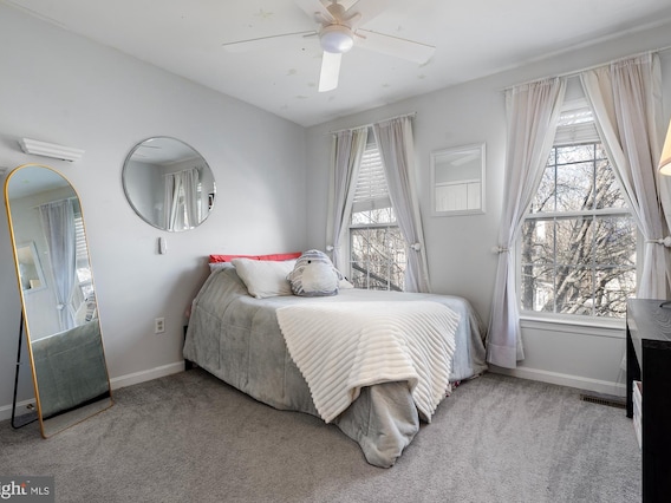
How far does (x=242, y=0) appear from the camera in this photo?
6.80 ft

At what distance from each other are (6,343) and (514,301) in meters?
3.43

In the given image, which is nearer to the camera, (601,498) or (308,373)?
(601,498)

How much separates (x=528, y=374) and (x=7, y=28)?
4196 millimetres

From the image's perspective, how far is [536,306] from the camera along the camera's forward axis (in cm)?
274

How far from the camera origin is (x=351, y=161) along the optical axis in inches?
147

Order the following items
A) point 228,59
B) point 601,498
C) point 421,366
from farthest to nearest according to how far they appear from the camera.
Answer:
point 228,59
point 421,366
point 601,498

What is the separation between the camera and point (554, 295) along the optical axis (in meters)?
2.67

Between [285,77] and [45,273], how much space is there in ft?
7.31

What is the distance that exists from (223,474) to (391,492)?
76cm

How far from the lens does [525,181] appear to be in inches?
103

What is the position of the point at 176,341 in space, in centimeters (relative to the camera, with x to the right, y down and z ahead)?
(-133, 76, 301)

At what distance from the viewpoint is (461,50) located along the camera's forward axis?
8.31 ft

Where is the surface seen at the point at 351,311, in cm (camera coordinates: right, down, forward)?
(10, 36, 210)

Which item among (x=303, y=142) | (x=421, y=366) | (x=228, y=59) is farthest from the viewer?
(x=303, y=142)

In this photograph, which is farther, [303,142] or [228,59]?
[303,142]

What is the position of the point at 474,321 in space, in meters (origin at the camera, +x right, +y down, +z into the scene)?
(1.10, 0.56, 2.72)

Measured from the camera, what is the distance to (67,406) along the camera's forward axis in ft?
7.12

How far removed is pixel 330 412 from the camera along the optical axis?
1843 millimetres

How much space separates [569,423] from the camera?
1966 millimetres

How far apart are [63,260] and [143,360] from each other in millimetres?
986

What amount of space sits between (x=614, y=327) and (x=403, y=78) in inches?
98.7

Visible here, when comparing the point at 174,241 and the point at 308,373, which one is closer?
the point at 308,373
